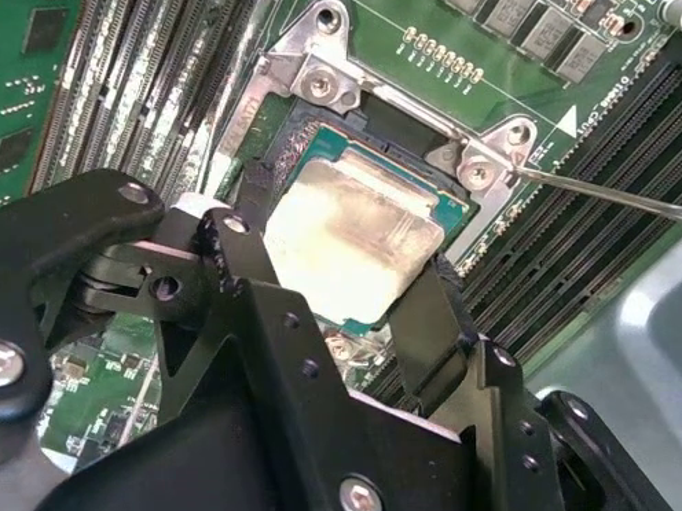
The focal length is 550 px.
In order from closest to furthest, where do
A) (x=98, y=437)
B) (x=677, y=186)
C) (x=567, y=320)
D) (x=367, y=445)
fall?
(x=367, y=445)
(x=677, y=186)
(x=567, y=320)
(x=98, y=437)

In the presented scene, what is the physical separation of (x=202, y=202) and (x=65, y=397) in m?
0.115

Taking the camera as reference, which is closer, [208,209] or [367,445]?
[367,445]

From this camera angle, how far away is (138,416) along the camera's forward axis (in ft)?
0.644

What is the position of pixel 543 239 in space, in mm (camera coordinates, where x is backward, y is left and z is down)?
(-161, -58, -4)

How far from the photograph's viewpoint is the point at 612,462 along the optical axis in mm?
101

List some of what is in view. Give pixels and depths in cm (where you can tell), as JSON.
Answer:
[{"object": "cpu", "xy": [348, 232], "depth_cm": 14.1}, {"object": "thin metal lever rod", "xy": [609, 197]}]

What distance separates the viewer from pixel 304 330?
85 mm

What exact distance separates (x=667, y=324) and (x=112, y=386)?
0.178 metres

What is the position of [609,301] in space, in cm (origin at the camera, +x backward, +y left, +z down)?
(-17.4, -8.3, 1.4)

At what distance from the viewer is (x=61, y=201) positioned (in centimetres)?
8.8

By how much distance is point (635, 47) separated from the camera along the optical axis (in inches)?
5.21

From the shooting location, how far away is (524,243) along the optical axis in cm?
15.9

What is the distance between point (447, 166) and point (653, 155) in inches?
2.09

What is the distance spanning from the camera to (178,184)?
144 mm

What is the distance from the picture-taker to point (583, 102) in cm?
13.9

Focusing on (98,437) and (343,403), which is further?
(98,437)

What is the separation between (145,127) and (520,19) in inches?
3.60
